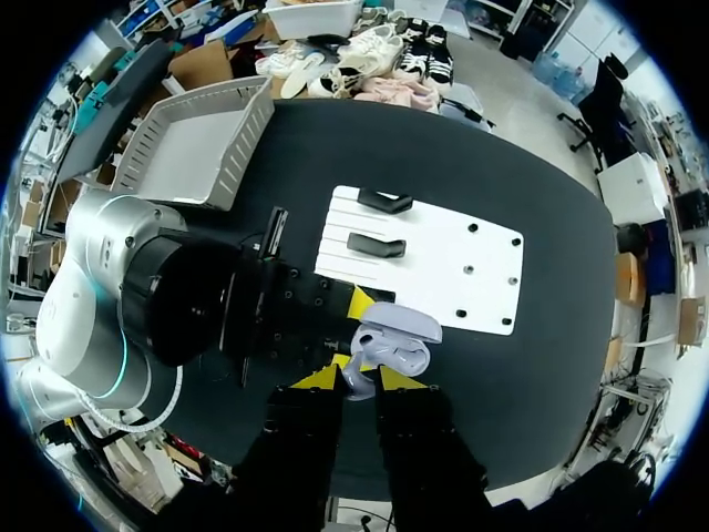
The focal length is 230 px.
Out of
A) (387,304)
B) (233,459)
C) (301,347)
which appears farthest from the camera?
(233,459)

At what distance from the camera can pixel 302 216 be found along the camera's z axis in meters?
0.312

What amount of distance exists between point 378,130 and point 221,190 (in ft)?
0.841

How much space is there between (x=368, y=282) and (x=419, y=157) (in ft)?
0.680

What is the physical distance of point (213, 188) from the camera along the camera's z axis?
0.798 feet

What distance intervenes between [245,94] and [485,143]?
441mm

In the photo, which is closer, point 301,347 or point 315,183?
point 301,347

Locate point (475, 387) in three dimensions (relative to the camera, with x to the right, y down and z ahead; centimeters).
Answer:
(17.6, 16.5, 29.5)

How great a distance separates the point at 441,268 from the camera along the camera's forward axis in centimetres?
29.8

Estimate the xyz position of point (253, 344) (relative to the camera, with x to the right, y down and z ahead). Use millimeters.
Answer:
(-71, 44, 140)

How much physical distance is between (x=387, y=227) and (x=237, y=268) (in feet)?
0.688

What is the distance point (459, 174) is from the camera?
0.315 metres

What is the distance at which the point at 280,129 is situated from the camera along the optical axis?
32.4 cm

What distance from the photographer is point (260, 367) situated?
29.7 cm

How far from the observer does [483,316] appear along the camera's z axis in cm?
29.4

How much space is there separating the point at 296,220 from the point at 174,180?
29.8 centimetres

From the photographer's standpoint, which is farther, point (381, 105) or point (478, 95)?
point (478, 95)

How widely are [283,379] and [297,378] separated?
0.072 ft

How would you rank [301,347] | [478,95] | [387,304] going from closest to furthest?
[387,304], [301,347], [478,95]

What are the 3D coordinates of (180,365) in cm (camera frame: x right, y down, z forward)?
(-9.7, 4.7, 9.2)

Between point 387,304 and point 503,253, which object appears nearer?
point 387,304

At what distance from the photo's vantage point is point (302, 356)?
148mm

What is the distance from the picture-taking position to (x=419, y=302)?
296mm
